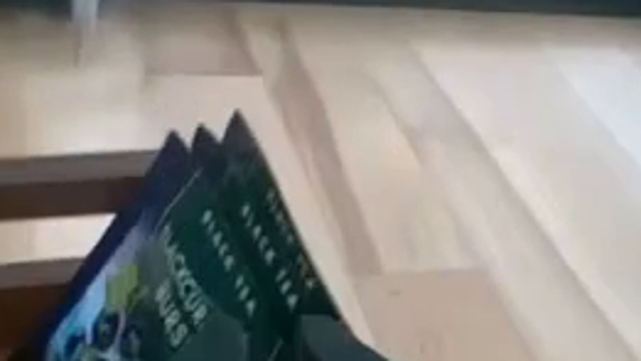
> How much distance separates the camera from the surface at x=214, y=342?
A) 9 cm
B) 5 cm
A) 9 cm
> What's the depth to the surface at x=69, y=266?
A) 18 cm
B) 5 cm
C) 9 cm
A) 18 cm
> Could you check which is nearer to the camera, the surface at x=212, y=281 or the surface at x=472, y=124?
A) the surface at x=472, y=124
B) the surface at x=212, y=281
B) the surface at x=212, y=281
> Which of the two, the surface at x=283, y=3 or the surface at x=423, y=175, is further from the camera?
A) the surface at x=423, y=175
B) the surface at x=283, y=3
B) the surface at x=283, y=3
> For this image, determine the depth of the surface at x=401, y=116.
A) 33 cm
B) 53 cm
A) 33 cm
